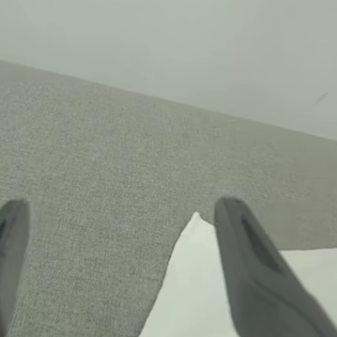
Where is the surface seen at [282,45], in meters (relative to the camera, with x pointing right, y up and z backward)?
(0.150, 0.165, -0.640)

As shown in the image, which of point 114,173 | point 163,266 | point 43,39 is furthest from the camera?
point 43,39

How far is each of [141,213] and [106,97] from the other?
0.623 ft

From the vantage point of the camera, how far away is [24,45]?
2.043ft

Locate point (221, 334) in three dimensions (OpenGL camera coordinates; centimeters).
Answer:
(2.4, -7.5, -20.4)

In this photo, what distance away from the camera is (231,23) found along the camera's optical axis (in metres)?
0.623

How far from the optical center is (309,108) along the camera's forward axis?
26.89 inches

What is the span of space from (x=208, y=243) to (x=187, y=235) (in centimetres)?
1.4

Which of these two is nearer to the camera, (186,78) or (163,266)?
(163,266)

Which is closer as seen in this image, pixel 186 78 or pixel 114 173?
pixel 114 173

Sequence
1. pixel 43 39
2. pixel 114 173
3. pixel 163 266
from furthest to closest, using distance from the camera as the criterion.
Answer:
pixel 43 39
pixel 114 173
pixel 163 266

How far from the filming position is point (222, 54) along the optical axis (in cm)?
64.2

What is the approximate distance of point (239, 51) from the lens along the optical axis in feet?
2.103

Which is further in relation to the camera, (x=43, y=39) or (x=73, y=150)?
(x=43, y=39)

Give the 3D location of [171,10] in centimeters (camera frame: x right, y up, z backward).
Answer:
(0.2, 20.7, -61.1)

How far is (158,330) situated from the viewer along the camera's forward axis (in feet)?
0.671

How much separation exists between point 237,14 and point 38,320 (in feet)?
1.697

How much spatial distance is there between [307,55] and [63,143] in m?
0.432

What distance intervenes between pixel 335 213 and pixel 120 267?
0.185 metres

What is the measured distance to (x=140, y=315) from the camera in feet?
0.727

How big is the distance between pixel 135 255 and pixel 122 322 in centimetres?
4.7

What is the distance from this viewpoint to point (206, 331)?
207 millimetres

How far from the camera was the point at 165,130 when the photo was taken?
402 millimetres
